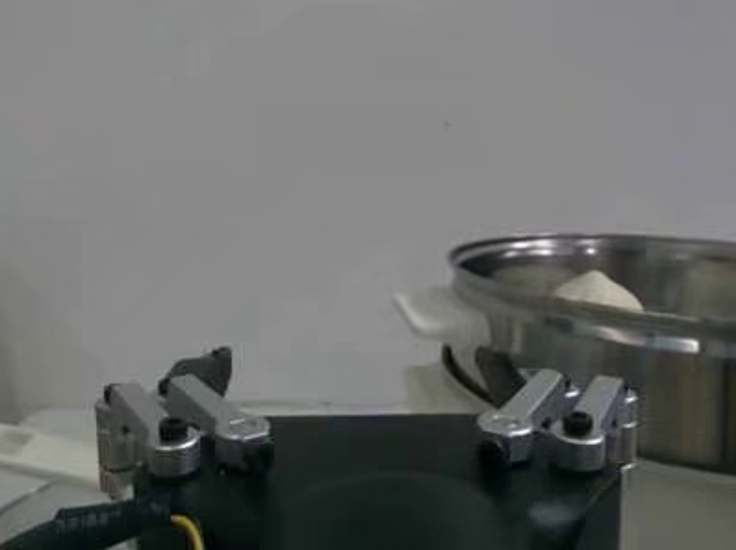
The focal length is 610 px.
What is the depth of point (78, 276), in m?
0.687
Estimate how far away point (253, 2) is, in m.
0.648
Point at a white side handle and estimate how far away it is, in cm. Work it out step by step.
Location: (444, 319)
Edge pixels: (403, 315), (484, 315)
Span in pixels = 484 − 403 = 81 px
Real span ≈ 5.0 cm
Depth = focal length × real span / span in pixels = 610 × 5.0 / 81 = 37.7 cm
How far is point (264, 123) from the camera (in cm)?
66.6
